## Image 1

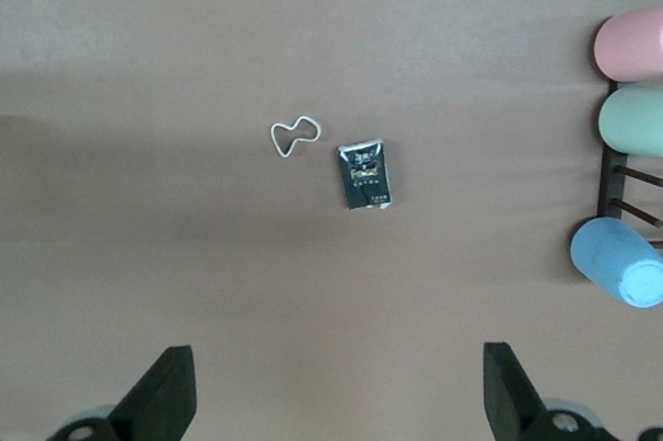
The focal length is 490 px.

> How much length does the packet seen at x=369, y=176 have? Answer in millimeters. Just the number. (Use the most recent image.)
75
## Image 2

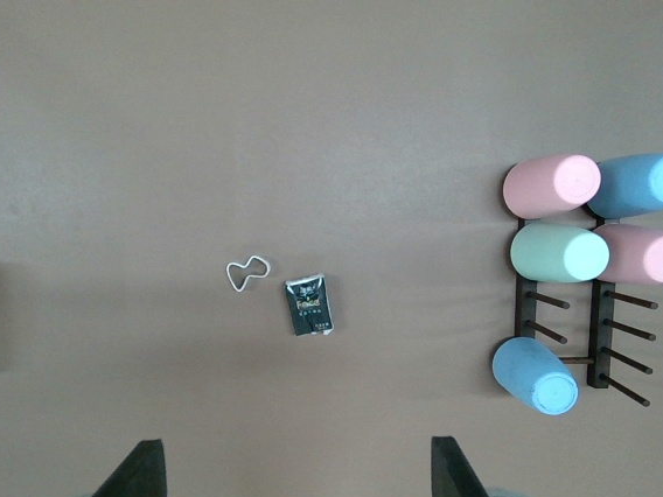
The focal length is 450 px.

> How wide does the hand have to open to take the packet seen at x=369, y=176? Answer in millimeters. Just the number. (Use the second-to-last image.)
51
